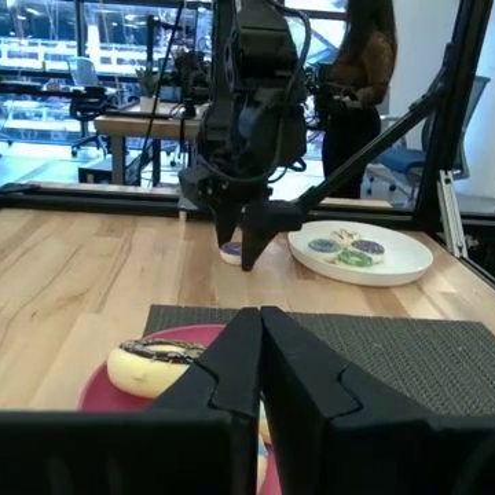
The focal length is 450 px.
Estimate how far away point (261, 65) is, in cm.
47.4
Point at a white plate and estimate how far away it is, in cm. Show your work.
Pixel: (413, 266)
Edge pixels: (289, 240), (428, 267)
Span in the image = √((428 − 289)² + (267 − 240)²) = 142 px
Real span ≈ 18.5 cm
Distance from the camera = focal length × real span ÷ span in the image = 450 × 18.5 ÷ 142 = 58.6 cm
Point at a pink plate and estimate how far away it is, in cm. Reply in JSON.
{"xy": [103, 398], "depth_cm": 31.1}
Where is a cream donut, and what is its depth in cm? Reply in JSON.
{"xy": [146, 363], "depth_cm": 29.3}
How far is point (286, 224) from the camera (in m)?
0.50
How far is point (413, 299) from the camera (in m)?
0.53
